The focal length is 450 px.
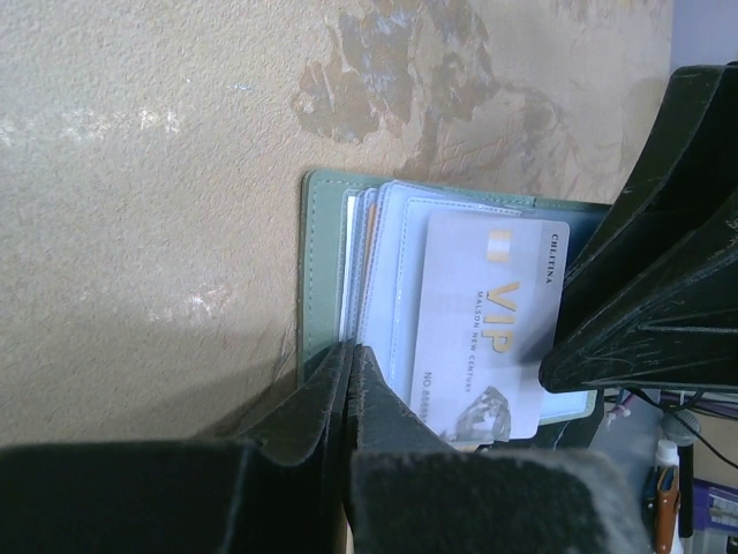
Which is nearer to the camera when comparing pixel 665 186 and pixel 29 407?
pixel 29 407

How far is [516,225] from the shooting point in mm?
155

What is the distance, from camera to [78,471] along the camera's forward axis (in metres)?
0.032

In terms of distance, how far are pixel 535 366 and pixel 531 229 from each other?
0.172 ft

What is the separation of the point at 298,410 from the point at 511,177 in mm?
194

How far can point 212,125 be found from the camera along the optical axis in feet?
0.368

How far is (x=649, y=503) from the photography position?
63.3 cm

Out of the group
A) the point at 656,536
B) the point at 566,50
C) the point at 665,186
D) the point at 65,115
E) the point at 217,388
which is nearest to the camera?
the point at 65,115

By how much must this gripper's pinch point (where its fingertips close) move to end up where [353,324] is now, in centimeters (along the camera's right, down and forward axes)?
(0.1, -1.0, -0.1)

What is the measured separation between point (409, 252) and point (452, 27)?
10.6 centimetres

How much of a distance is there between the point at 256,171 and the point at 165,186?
2.6cm

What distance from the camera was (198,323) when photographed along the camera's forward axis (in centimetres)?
11.5

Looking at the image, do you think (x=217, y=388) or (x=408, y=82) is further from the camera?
(x=408, y=82)

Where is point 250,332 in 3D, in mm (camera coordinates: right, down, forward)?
(-36, 15, 127)

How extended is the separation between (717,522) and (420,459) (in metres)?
1.039

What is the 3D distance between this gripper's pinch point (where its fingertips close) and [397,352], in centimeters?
1.7

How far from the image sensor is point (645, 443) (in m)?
0.620

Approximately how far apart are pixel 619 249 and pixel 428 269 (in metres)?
0.075

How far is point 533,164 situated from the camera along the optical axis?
0.262 meters

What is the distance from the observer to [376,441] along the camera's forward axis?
0.075 metres

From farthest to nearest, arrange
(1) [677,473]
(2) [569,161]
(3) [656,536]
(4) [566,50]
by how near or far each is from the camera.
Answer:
(1) [677,473]
(3) [656,536]
(2) [569,161]
(4) [566,50]

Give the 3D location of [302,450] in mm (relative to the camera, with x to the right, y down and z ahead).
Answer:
(-11, 26, 69)

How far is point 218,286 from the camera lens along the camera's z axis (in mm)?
118

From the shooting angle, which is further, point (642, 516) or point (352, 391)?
point (642, 516)

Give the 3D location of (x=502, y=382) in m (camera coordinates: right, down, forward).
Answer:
(0.047, 0.038, 0.167)

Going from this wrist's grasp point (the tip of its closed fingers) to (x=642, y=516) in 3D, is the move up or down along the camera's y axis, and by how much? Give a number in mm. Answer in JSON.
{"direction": "down", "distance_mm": 313}

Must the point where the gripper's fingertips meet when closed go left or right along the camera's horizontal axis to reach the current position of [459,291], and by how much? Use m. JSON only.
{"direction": "right", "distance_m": 0.037}
